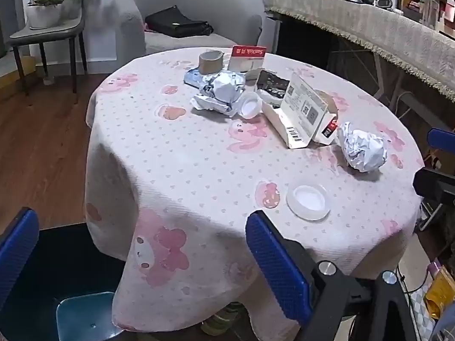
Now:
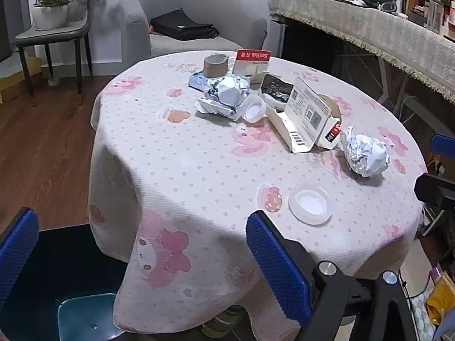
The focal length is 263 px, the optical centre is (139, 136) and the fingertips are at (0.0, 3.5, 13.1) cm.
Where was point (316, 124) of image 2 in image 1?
[313, 120]
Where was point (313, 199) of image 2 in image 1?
[311, 195]
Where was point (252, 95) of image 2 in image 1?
[248, 92]
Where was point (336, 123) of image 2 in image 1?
[333, 118]
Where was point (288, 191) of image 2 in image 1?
[286, 187]
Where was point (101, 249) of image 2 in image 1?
[99, 248]
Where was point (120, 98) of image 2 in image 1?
[115, 96]
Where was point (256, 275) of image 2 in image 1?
[255, 272]
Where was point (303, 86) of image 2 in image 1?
[299, 82]
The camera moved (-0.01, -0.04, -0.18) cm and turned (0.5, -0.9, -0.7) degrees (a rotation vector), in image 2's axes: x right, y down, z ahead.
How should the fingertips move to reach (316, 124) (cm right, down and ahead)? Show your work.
In image 1: (313, 120)
Lens distortion: too large to triangulate
Depth by eye ≈ 21.9 cm
Right of the camera ≈ 17.6 cm
Down from the camera ≈ -1.2 cm
Offset = (right, down, depth) − fingertips = (17.6, -1.2, 21.9) − (0.0, 3.5, 13.1) = (17.6, -4.7, 8.8) cm
Would closing now pinch that exact spot? no
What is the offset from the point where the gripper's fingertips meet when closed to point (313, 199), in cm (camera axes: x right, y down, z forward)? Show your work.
In image 1: (311, 195)
Lens distortion: too large to triangulate
Depth by eye ≈ 17.5 cm
Right of the camera ≈ 14.1 cm
Down from the camera ≈ 5.1 cm
Offset = (right, down, depth) − fingertips = (14.1, 5.1, 17.5) − (0.0, 3.5, 13.1) = (14.1, 1.6, 4.4) cm
Would closing now pinch that exact spot? no
